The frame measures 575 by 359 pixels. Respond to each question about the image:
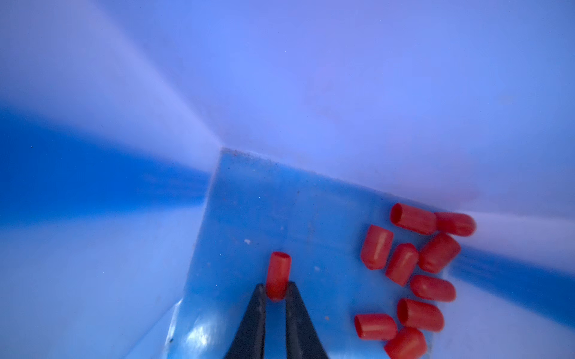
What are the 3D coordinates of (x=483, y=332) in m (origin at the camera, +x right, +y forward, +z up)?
(0.092, 0.090, -0.064)

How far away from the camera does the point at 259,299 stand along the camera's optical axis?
0.288 feet

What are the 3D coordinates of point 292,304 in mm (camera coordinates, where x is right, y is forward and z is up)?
(6, 83, -48)

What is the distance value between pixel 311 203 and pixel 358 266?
38mm

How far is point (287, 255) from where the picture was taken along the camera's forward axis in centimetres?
10.0

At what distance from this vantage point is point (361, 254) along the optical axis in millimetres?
101

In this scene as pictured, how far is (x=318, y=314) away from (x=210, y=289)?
5.6 centimetres

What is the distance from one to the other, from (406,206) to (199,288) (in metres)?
0.109

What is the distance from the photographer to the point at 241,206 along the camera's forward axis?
0.341 feet

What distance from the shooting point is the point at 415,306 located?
3.83 inches

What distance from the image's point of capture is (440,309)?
102mm

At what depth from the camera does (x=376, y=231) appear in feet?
0.323

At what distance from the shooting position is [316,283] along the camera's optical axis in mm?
102

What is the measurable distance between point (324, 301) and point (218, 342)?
0.056m

